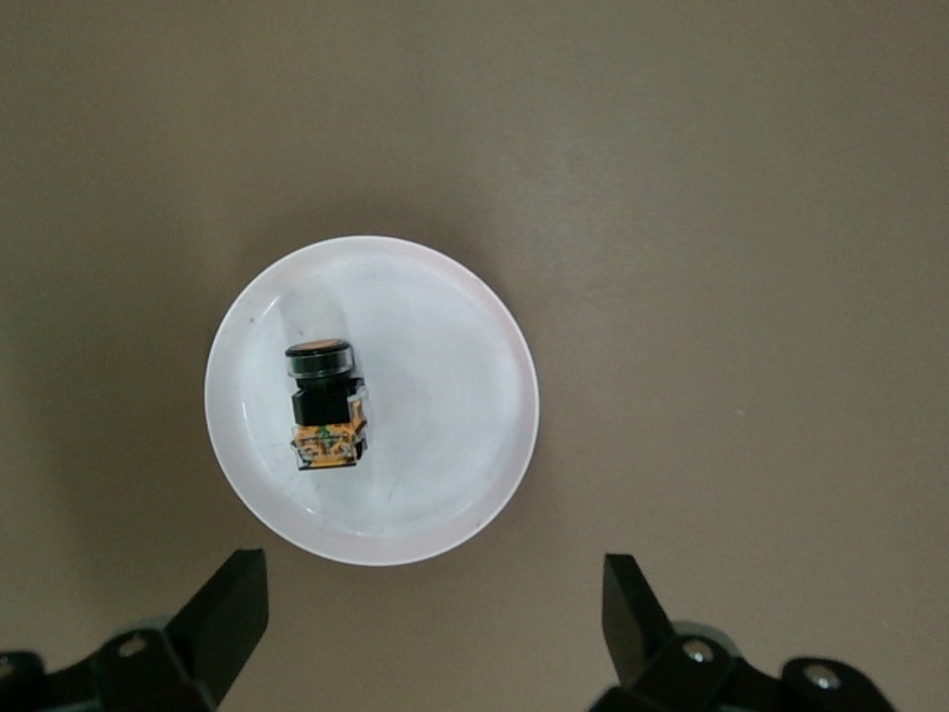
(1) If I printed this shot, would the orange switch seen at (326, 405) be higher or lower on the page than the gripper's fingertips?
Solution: higher
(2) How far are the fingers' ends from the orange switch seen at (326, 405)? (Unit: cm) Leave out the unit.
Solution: 15.6
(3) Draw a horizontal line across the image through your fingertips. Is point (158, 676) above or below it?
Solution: below
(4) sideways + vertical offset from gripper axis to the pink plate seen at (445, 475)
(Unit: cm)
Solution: left: 0.6, down: 2.7
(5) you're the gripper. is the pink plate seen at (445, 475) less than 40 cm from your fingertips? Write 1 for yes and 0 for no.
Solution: 1
